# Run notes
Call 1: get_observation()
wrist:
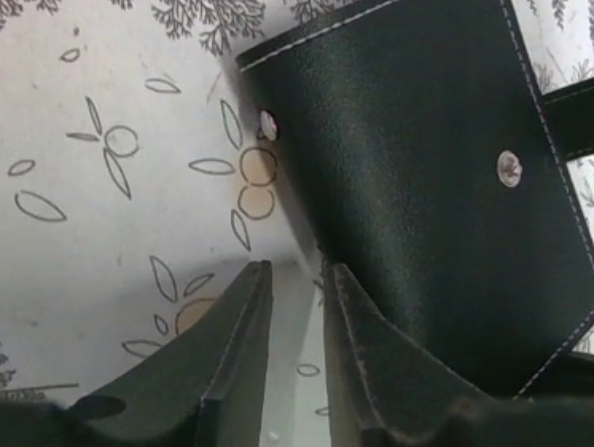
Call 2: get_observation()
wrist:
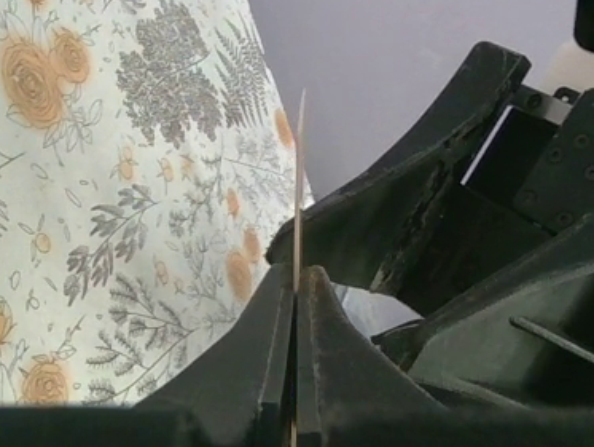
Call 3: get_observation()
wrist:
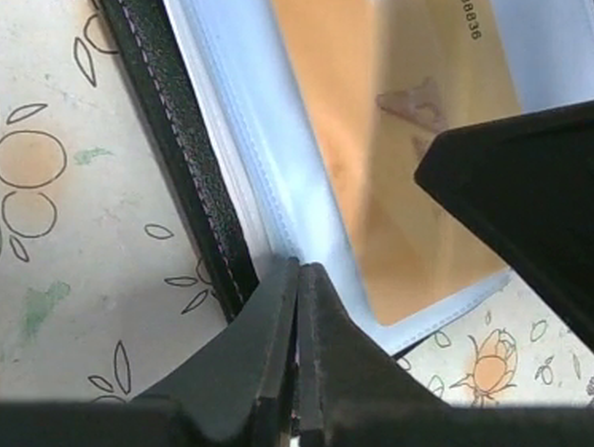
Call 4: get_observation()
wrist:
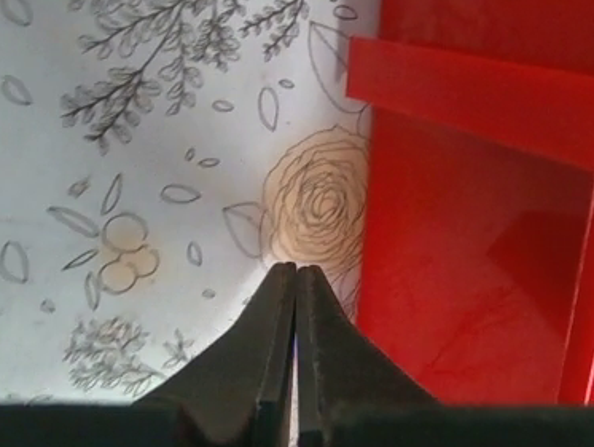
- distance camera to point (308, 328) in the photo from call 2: 10.5 cm.
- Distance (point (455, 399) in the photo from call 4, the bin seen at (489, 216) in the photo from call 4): 4.4 cm.
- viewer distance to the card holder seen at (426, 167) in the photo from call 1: 15.6 cm.
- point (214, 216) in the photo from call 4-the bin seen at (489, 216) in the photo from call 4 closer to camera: The bin seen at (489, 216) in the photo from call 4.
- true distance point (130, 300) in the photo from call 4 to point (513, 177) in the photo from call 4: 8.5 cm.
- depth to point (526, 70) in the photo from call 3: 18.3 cm.
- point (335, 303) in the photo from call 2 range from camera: 11.7 cm.
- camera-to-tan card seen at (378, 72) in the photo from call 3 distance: 15.3 cm.
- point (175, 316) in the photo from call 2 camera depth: 40.4 cm.
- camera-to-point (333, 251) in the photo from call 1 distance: 15.1 cm.
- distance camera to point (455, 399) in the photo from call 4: 15.2 cm.
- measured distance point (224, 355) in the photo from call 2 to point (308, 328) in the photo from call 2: 1.6 cm.
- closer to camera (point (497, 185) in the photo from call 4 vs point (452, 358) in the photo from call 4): Point (497, 185) in the photo from call 4.
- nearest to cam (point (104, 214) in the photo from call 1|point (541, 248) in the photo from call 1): Point (104, 214) in the photo from call 1.
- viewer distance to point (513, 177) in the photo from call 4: 12.6 cm.
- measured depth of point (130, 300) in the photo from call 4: 15.3 cm.
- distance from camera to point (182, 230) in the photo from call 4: 15.4 cm.
